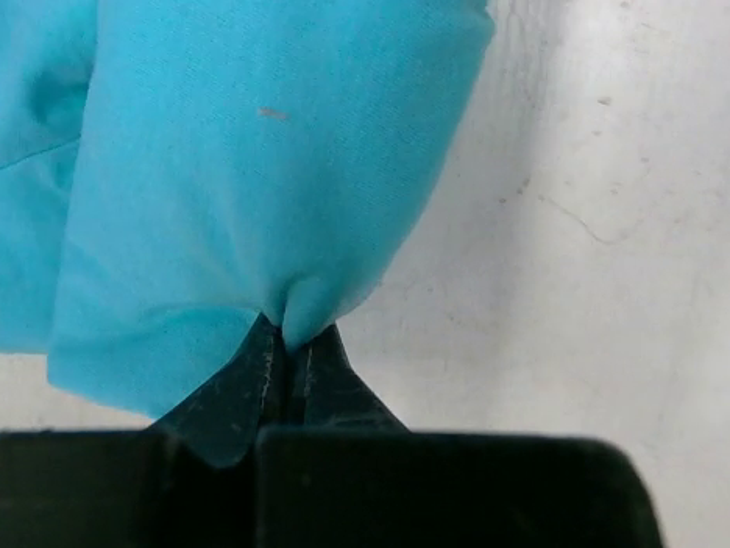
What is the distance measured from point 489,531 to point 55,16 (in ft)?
0.527

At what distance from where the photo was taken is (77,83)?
0.518ft

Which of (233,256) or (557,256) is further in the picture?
(557,256)

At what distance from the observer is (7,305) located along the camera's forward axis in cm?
19.5

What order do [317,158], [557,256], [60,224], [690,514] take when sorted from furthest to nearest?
[690,514], [557,256], [60,224], [317,158]

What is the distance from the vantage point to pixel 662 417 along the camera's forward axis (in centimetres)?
23.6

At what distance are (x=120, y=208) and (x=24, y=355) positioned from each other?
0.111 metres

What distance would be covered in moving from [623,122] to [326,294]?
0.116 meters

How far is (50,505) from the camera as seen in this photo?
0.031 metres

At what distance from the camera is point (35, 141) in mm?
167

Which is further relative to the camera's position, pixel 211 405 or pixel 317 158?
pixel 317 158

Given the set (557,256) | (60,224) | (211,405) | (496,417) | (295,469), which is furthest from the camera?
(496,417)

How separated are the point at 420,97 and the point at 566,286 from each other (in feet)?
0.373

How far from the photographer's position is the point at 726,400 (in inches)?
9.16

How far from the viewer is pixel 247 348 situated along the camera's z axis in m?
0.117

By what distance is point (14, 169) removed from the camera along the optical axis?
0.173 m

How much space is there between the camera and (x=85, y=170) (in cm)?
14.0

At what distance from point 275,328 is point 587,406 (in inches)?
5.86

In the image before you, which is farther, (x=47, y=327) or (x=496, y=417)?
(x=496, y=417)

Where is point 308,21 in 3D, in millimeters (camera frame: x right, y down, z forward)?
(-11, -48, 115)

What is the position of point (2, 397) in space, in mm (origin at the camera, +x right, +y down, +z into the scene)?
(-138, 47, 224)

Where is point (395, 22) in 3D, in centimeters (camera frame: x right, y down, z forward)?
(0.6, -4.7, 11.5)

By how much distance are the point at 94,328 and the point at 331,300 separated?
75 mm
